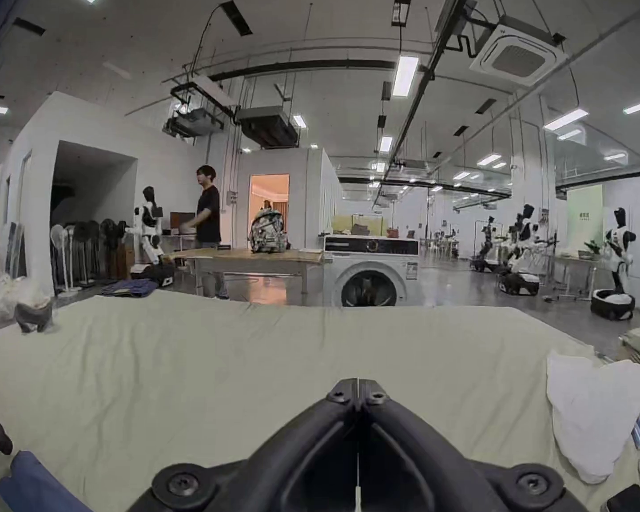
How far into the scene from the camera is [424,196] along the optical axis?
23.280 ft

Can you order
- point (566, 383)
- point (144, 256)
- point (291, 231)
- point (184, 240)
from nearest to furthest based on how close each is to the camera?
point (566, 383) < point (144, 256) < point (184, 240) < point (291, 231)

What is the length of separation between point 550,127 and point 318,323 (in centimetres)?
594.6

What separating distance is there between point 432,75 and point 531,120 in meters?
4.014

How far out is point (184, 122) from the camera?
15.962 feet

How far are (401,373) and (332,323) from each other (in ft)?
1.132

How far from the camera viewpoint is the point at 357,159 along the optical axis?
8.066m

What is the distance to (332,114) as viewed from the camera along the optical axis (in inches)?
299.92

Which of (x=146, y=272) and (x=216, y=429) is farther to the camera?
(x=146, y=272)

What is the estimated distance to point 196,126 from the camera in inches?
205.37

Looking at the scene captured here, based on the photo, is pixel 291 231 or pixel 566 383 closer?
pixel 566 383

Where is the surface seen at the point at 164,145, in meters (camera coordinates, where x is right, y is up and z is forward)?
(-3.595, 2.504, 4.776)

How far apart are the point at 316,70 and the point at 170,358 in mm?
7017

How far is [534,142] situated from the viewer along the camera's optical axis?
4575 millimetres

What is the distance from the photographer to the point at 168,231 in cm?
502.5

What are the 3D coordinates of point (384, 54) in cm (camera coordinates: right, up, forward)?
(107.6, 395.4, 380.3)

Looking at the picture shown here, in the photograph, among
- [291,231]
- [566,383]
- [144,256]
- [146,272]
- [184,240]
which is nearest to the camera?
[566,383]

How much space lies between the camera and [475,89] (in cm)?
510.1

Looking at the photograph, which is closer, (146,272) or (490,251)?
(146,272)

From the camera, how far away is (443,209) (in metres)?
6.923

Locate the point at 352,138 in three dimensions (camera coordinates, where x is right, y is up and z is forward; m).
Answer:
(0.989, 3.970, 7.893)

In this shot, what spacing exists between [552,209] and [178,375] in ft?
25.023

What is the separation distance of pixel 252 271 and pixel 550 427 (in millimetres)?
1439
